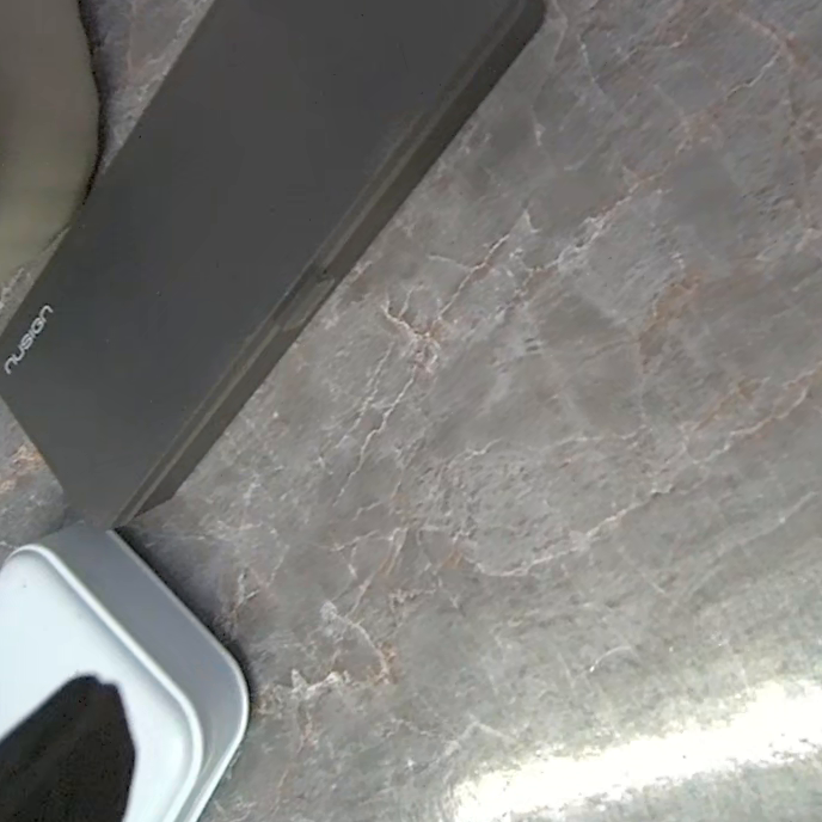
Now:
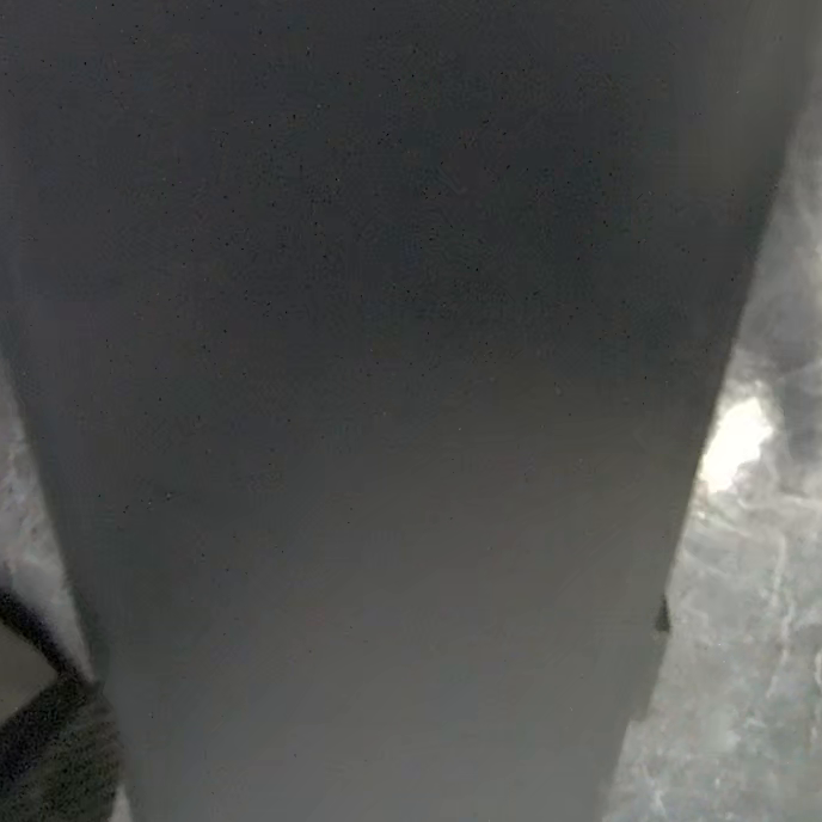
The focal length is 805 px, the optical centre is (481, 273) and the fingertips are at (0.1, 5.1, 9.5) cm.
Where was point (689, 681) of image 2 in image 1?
[310, 410]
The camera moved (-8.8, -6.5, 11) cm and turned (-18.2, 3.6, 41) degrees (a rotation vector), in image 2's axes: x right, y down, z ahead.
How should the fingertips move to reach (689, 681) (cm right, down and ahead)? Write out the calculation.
Match in image 1: (310, 410)
Lens distortion: small
Without the rotation = (310, 410) rotated by (18.2, -3.6, -41) degrees = (309, 269)
Parallax in y = 269 - 681 = -412 px
Pixels from centre = 269 - 273 = -4 px
Depth = (focal length * move down - pixels from centre * move ahead) / parallax = (805 * (-6.5) - (-4) * 11) / (-412) = (-5232.5 - (-44)) / (-412) = -5188.5 / (-412) = 12.6 cm
Right of the camera: about 3.3 cm
Down from the camera: about 6.0 cm
Offset = (right, down, depth) - fingertips = (3.3, 6.0, 12.6) - (0.1, 5.1, 9.5) = (3.2, 0.9, 3.1) cm
Between the fingers? no
